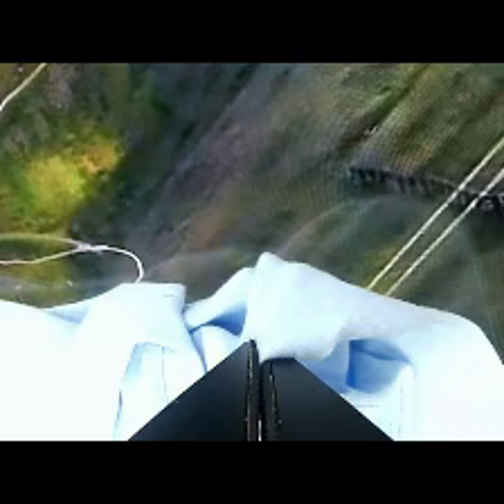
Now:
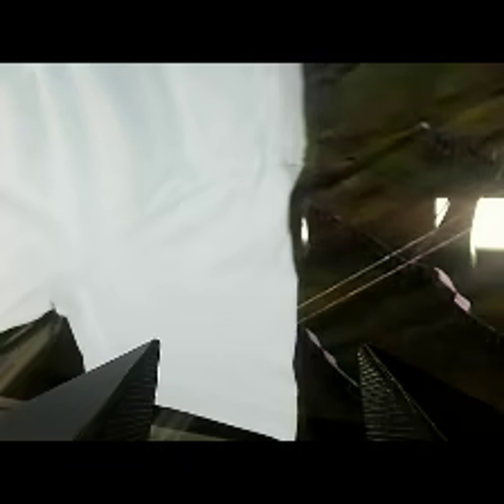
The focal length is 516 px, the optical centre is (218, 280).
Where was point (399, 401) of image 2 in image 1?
on the gripper
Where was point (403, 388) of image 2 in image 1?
on the gripper
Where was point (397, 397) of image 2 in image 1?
on the gripper
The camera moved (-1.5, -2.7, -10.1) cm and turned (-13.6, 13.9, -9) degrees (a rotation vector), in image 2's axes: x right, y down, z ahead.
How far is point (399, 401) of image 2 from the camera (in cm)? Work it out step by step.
In image 1: it moves with the camera, so can't triangulate
Estimated depth ≈ 13.5 cm
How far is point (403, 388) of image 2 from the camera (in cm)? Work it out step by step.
In image 1: it moves with the camera, so can't triangulate
Estimated depth ≈ 13.2 cm
